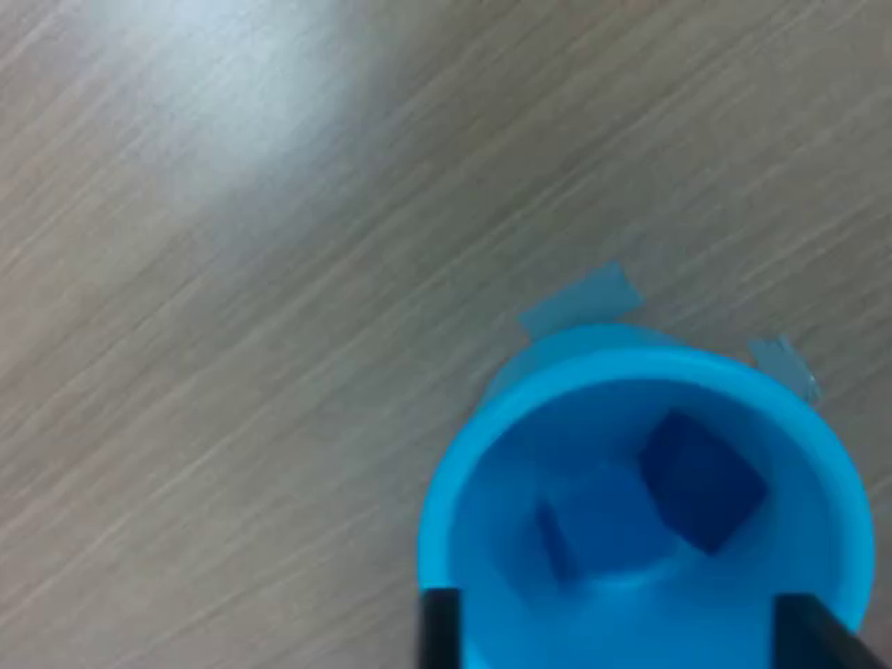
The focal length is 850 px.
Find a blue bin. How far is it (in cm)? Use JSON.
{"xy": [572, 410], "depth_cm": 25.4}
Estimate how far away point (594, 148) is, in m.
0.245
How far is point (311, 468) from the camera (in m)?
0.271
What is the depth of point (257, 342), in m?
0.264
